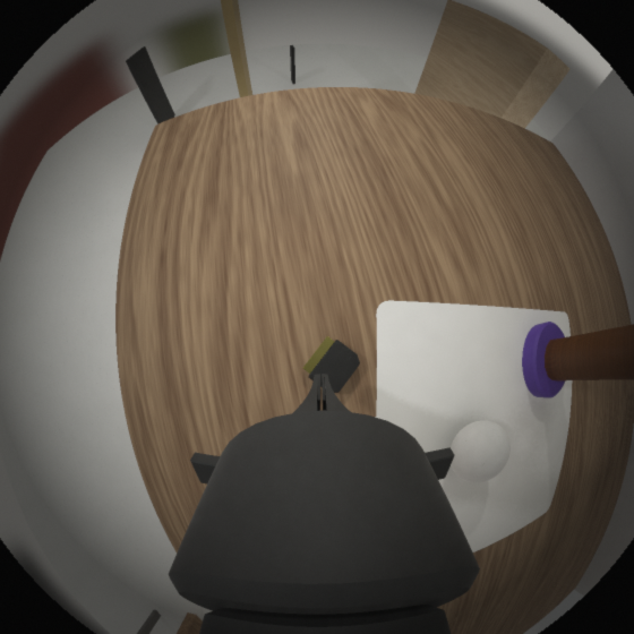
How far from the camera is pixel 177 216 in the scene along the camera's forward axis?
0.217 meters

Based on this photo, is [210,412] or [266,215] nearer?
[210,412]

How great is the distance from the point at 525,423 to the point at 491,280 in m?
0.173

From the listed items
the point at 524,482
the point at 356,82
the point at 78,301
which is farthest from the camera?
the point at 356,82

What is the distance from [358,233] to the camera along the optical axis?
0.712ft

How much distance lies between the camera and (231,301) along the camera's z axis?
0.201 metres

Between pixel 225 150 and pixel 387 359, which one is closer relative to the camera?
pixel 387 359

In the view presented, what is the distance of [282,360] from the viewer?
0.193 m

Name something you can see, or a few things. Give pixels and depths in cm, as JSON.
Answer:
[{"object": "plug", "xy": [333, 363], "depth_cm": 18.2}]

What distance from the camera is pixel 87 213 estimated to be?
1239mm

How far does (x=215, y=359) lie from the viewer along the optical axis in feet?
0.625

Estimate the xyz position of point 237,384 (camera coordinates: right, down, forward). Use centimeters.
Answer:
(-6.6, 5.6, 18.7)

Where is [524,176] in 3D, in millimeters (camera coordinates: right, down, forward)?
(372, -252, 262)

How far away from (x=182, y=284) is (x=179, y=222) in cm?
7.5

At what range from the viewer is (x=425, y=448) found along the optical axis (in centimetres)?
17.9

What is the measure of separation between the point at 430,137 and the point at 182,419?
46.5 cm

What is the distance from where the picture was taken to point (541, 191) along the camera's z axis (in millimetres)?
258

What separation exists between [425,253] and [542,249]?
0.225 meters
